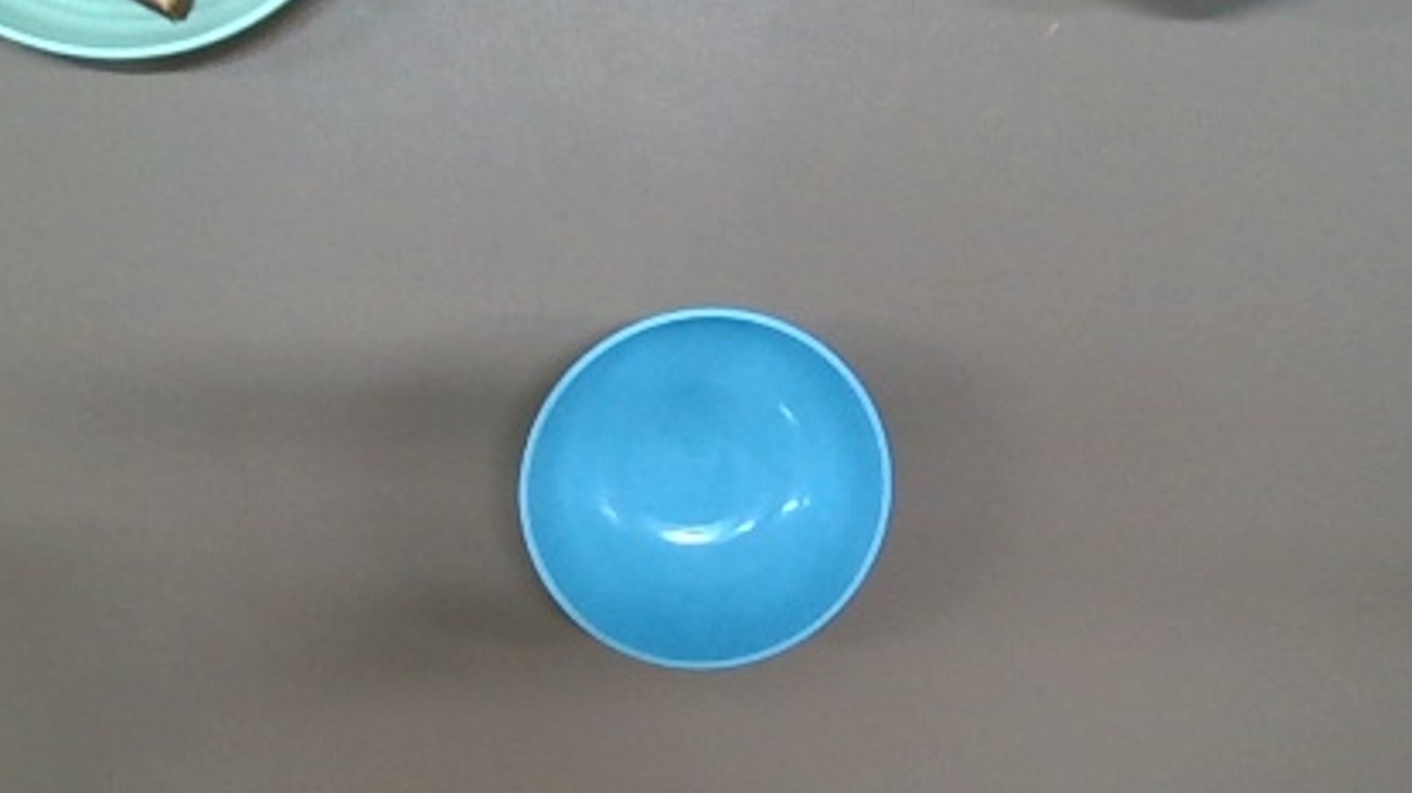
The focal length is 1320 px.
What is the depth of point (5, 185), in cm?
47.8
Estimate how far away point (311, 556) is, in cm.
52.3
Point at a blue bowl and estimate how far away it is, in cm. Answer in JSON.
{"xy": [709, 478], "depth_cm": 52.0}
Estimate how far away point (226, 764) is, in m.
0.54
